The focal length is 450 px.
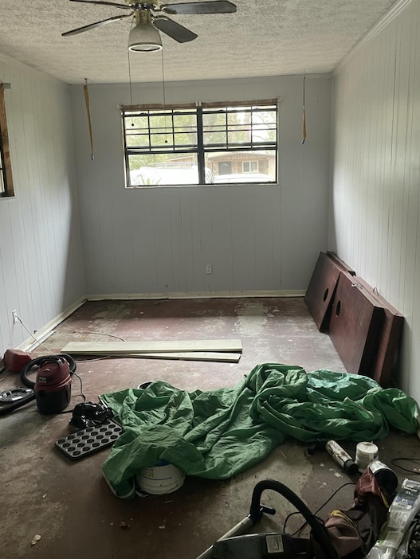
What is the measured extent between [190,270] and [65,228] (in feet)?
5.43

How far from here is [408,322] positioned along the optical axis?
300cm

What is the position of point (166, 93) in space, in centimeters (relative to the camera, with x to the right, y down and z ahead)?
(-54, -232, 556)

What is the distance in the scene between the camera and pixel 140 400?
123 inches

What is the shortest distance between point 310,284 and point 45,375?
3509 millimetres

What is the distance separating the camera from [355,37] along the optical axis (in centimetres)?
386

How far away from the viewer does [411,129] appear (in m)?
2.84

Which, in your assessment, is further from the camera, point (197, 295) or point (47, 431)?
point (197, 295)

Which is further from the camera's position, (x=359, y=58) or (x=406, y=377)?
(x=359, y=58)

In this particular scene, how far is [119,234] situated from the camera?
5.92m

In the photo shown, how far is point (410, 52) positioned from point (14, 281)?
3687 mm

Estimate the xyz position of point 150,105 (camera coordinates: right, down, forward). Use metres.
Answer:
(-0.75, -2.18, 5.59)

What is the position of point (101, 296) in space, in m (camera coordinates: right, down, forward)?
(-1.47, 0.23, 6.09)

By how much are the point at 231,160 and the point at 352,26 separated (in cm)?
239

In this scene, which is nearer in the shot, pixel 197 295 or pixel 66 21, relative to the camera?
pixel 66 21

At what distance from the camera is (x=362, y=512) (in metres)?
2.06

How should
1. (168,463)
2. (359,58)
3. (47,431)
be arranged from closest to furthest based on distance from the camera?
(168,463) < (47,431) < (359,58)

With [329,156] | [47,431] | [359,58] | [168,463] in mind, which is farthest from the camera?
[329,156]

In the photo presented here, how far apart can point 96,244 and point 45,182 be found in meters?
1.26

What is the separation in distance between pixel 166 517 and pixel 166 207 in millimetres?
4186

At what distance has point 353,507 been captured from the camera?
212cm

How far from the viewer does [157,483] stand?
2.31 metres

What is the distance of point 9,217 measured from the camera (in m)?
4.14
